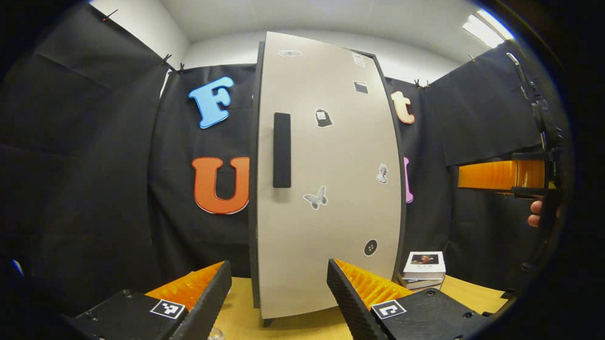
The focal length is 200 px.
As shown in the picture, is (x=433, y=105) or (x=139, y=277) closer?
(x=139, y=277)

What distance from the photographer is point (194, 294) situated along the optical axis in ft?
0.250

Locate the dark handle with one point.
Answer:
(281, 150)

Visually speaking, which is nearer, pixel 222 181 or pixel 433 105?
pixel 222 181

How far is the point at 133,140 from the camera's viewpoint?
62.4cm

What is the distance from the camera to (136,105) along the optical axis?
2.013 ft

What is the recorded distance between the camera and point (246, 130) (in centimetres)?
88.1

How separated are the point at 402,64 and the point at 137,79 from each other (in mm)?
1968

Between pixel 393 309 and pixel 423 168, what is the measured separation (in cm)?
116.3

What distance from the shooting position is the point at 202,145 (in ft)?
2.733

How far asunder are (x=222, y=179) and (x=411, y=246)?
1102mm

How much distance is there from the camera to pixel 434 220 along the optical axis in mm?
952

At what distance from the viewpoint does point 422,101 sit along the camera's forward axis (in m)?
1.081

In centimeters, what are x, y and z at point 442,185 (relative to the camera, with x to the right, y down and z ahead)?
(88.3, 9.5, 98.9)

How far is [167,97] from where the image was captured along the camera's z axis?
81.4 centimetres

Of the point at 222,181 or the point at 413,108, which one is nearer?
the point at 222,181

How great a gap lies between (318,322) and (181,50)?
7.580 ft

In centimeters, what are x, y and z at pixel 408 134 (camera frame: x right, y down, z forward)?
(63.7, -24.1, 102.0)

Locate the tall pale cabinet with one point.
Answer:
[322,199]
